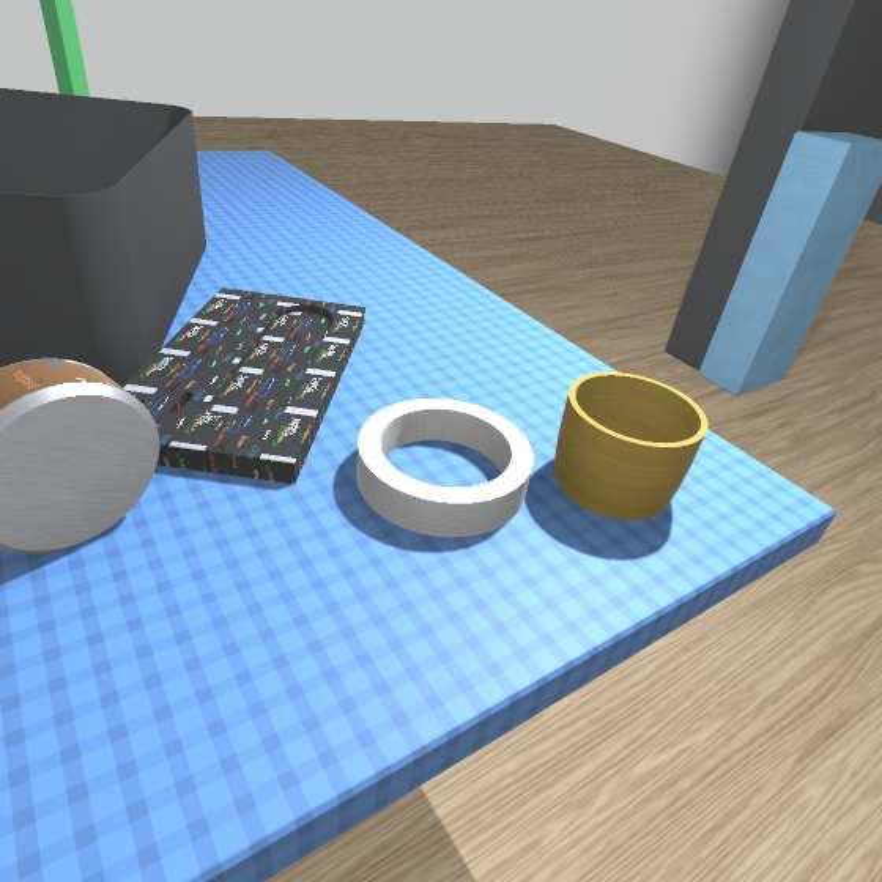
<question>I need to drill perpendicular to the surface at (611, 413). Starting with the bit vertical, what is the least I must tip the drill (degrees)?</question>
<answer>87 deg</answer>
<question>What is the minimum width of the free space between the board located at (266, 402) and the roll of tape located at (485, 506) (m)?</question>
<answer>0.03 m</answer>
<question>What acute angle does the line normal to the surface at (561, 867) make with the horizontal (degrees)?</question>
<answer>90 deg</answer>
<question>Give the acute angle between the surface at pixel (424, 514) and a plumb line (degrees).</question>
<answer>0 deg</answer>
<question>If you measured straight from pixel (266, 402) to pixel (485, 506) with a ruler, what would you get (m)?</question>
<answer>0.17 m</answer>
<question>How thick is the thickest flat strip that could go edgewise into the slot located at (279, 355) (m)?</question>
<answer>0.05 m</answer>
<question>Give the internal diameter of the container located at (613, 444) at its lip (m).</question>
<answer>0.07 m</answer>
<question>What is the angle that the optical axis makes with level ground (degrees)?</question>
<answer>35 deg</answer>
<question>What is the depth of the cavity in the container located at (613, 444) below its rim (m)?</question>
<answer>0.05 m</answer>
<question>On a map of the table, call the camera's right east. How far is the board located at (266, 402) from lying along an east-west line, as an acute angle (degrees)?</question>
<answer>85 deg</answer>
